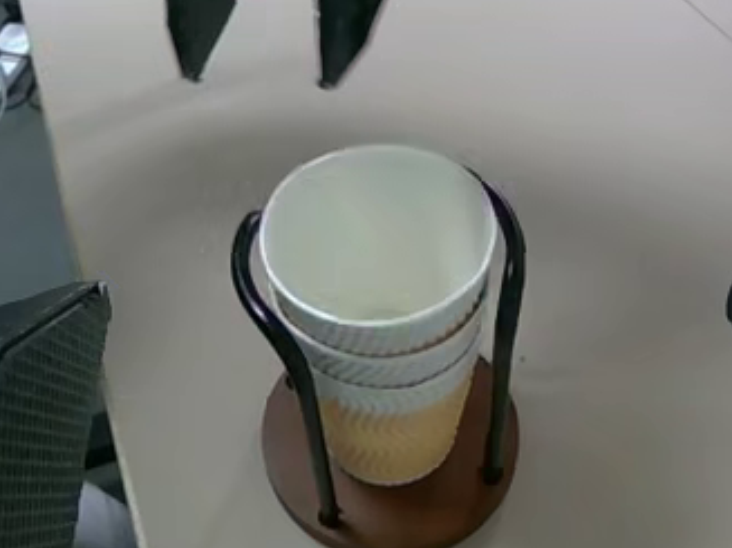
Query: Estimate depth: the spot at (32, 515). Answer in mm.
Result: 77
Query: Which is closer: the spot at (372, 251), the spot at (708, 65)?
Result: spot at (372, 251)
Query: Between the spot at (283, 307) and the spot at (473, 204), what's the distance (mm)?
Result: 64
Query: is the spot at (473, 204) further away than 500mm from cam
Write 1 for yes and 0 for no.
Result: 0
